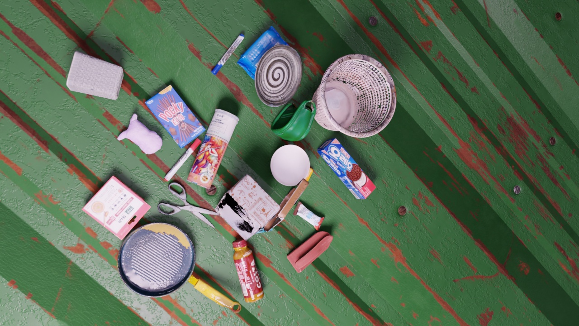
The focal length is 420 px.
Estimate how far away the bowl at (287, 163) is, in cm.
121.3
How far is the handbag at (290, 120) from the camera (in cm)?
119.1
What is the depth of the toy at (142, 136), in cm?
111.0
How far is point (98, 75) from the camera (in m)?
1.015
